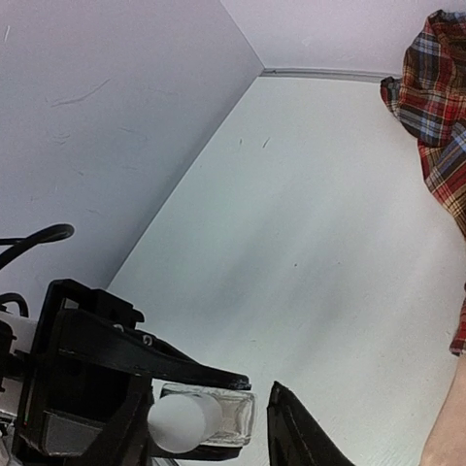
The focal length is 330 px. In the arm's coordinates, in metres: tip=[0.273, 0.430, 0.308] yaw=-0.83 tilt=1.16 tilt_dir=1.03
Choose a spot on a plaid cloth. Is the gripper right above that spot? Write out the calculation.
Plaid cloth: at (459, 97)
Spot straight below the gripper: (246, 404)
Error right in the image: about 0.232 m
Error up in the image: about 0.315 m
Image right, in the arm's axes = (cos(yaw), sin(yaw)) = (cos(-0.83), sin(-0.83)) = (0.675, -0.738)
Image up, in the arm's axes = (-sin(yaw), cos(yaw)) = (0.738, 0.675)
Move = error right * image right + error up * image up = 0.232 * (0.675, -0.738) + 0.315 * (0.738, 0.675) = (0.389, 0.041) m
Target = tip + move = (0.273, 0.430) + (0.389, 0.041) = (0.662, 0.471) m
Length of the move = sqrt(0.389^2 + 0.041^2) = 0.391 m
Lined up (within 0.02 m)? 0.391 >= 0.02, so no
